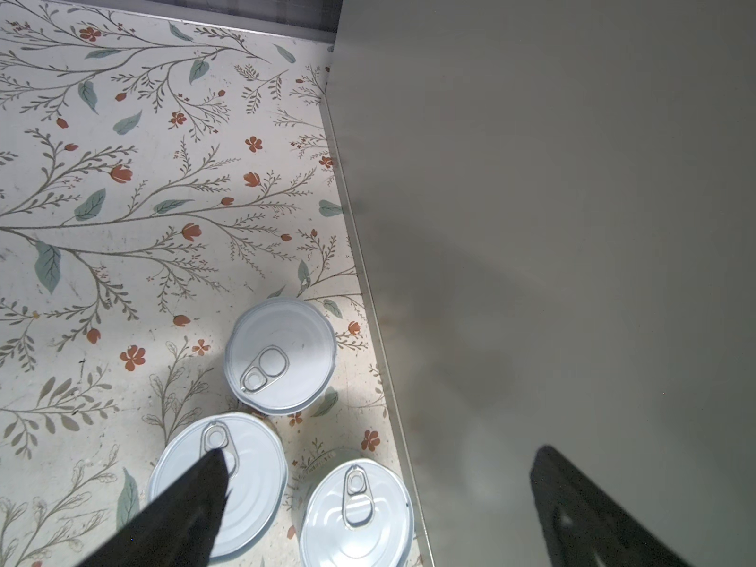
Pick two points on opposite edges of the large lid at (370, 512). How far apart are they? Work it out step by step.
Physical span ≈ 7.2 cm
Opposite edges: (304, 512), (412, 512)
Apparent span = 412 - 304 = 108 px
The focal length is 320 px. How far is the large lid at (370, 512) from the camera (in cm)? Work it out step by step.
Distance = focal length * physical span / apparent span = 320 * 7.2 / 108 = 21.3 cm
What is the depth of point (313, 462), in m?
0.26
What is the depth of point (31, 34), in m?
0.29
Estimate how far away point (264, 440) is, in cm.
20.1
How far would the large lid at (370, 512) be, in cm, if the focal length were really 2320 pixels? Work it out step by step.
Distance = focal length * physical span / apparent span = 2320 * 7.2 / 108 = 154.7 cm
